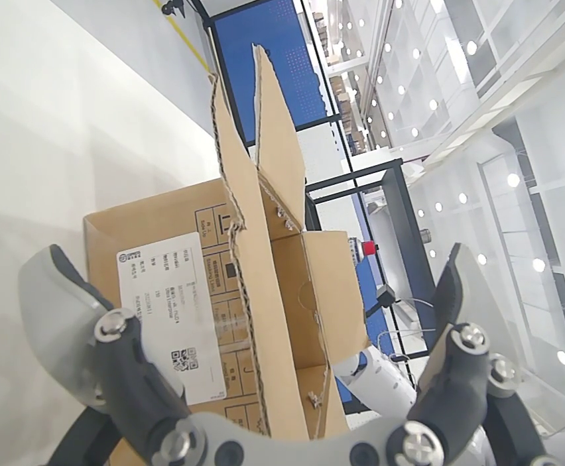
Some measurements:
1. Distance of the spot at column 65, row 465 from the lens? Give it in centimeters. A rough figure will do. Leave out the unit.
7
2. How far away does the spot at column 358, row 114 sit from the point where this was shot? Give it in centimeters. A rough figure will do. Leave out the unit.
622
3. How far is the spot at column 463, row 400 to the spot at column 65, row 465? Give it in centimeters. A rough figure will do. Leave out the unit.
9
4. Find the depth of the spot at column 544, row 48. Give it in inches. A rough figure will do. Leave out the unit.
137
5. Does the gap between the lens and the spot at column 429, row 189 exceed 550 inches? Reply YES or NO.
NO
